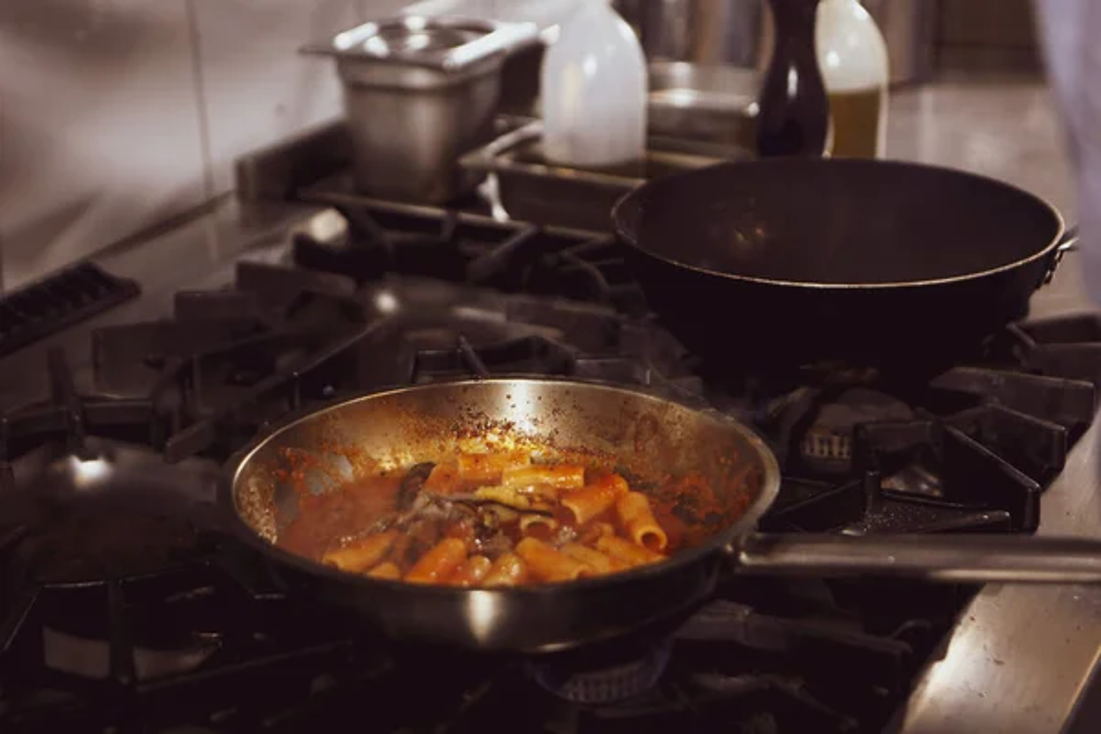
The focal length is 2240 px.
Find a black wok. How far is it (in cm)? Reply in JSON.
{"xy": [837, 257], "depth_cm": 154.8}
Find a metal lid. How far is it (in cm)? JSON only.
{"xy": [428, 41], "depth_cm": 183.6}
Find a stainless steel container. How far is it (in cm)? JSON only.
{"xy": [571, 184], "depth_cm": 172.5}
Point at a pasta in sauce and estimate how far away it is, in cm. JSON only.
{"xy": [489, 523], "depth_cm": 120.3}
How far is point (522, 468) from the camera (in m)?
1.259
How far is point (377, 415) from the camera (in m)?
1.268
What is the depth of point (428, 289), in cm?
166.0
